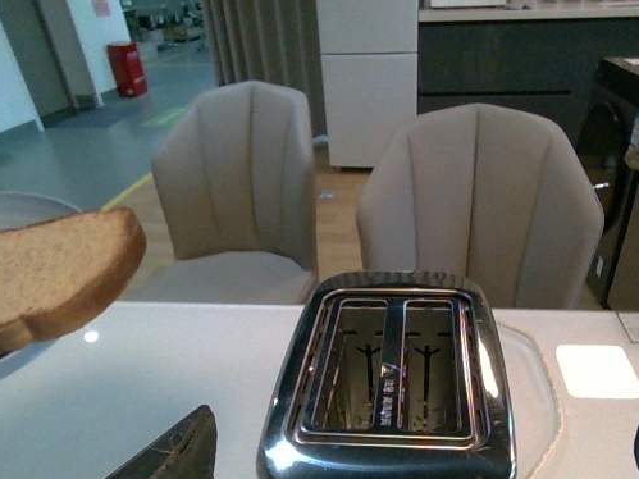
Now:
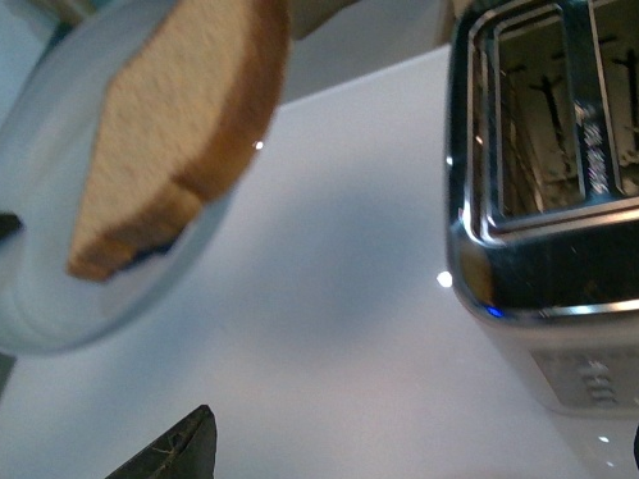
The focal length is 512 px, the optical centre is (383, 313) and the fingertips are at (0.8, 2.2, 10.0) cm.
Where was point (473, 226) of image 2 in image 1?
[288, 428]
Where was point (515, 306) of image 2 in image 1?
out of view
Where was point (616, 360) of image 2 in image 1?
out of view
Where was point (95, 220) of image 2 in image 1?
out of view
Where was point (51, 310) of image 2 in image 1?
out of view
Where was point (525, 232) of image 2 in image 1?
[326, 441]
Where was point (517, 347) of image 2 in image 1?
out of view
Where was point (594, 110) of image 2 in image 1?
[393, 369]
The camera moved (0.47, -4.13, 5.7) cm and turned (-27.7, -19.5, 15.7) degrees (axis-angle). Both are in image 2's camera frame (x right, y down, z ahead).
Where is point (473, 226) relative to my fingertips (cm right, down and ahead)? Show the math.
Same point in image 1: (288, 428)
Lens distortion: small
Without the rotation = (288, 428) rotated by (27.7, 19.5, -15.7) degrees = (465, 173)
Disparity in y = 173 - 226 = -53 px
Pixels from centre = 173 - 313 = -140 px
Depth = (focal length × move down - pixels from centre × move ahead) / disparity = (512 × (-4.13) - (-140) × 5.7) / (-53) = (-2114.56 - (-798)) / (-53) = -1316.56 / (-53) = 24.8 cm
Right of the camera = (x - centre x) × depth / focal length = (473 - 383) × 24.8 / 512 = 4.4 cm
Down from the camera = (y - centre y) × depth / focal length = (226 - 313) × 24.8 / 512 = -4.2 cm
Offset = (right, down, depth) - fingertips = (4.4, -4.2, 24.8) - (0.8, 2.2, 10.0) = (3.6, -6.4, 14.8) cm
Would closing now pinch that exact spot? no
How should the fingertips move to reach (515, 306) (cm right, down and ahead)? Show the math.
Same point in image 1: out of view, so can't triangulate
Depth by eye ≈ 22.9 cm
Right of the camera = (x - centre x) × depth / focal length = (515 - 383) × 22.9 / 512 = 5.9 cm
Down from the camera = (y - centre y) × depth / focal length = (306 - 313) × 22.9 / 512 = -0.3 cm
Offset = (right, down, depth) - fingertips = (5.9, -0.3, 22.9) - (0.8, 2.2, 10.0) = (5.1, -2.5, 12.9) cm
Would closing now pinch that exact spot? no
